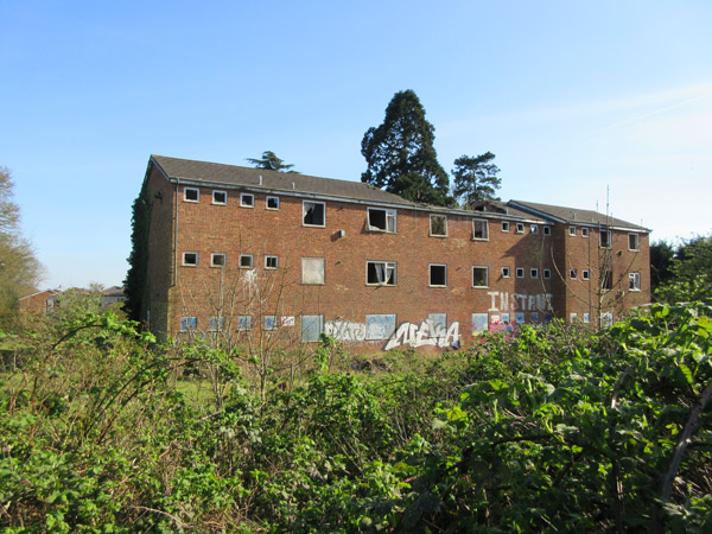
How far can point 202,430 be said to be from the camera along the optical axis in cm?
463

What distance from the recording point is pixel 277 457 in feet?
15.5

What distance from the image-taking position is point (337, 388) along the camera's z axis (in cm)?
519

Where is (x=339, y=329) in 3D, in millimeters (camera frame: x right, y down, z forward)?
(-863, 3357, 23828)

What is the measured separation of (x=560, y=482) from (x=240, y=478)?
342cm

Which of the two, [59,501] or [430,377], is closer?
[59,501]

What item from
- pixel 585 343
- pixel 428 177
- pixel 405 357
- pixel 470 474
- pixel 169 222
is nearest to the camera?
pixel 470 474

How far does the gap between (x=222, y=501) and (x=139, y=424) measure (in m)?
1.54

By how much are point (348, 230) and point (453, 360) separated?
17.3m

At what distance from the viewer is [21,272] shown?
33938 mm

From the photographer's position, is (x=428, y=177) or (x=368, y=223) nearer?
(x=368, y=223)

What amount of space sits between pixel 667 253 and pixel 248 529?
4885 cm

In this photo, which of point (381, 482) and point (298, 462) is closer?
point (381, 482)

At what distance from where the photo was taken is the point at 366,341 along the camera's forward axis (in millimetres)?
24453

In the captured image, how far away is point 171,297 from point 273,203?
6.84 m

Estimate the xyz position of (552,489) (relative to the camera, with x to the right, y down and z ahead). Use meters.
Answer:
(0.96, 1.08, 2.15)

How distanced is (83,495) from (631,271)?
38242mm

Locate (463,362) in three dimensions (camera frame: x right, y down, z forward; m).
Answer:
(1.90, 1.69, 7.82)

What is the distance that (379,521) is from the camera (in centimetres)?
262

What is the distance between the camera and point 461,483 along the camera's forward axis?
2.66 m

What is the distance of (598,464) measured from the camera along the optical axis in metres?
2.16

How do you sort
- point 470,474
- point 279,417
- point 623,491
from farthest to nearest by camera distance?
1. point 279,417
2. point 470,474
3. point 623,491

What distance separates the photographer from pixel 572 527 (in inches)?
79.6
